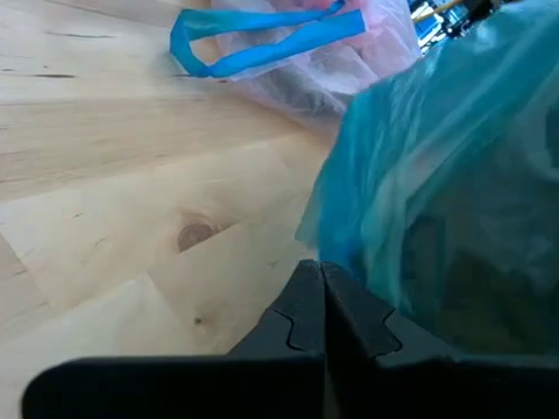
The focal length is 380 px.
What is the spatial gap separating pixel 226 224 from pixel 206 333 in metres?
0.06

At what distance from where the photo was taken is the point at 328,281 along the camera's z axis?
0.09 metres

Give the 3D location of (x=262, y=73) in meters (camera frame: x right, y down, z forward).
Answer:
(-0.012, -0.099, 0.276)

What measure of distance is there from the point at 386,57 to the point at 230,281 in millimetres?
283

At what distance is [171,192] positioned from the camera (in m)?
0.19

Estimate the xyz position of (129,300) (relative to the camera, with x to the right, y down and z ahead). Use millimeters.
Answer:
(-57, 35, 145)

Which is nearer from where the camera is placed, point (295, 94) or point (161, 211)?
point (161, 211)

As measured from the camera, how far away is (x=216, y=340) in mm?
159

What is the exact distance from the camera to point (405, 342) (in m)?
0.06

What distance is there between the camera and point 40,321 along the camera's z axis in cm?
12.1

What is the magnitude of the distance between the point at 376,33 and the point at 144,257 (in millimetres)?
295

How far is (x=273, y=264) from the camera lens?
0.21 meters

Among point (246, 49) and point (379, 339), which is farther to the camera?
point (246, 49)

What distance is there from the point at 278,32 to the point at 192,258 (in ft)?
0.64

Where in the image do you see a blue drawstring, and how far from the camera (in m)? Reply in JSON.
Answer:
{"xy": [291, 45], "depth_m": 0.266}

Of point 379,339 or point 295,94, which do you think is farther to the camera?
point 295,94

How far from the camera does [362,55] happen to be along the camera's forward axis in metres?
0.35

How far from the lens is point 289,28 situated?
28.8 cm
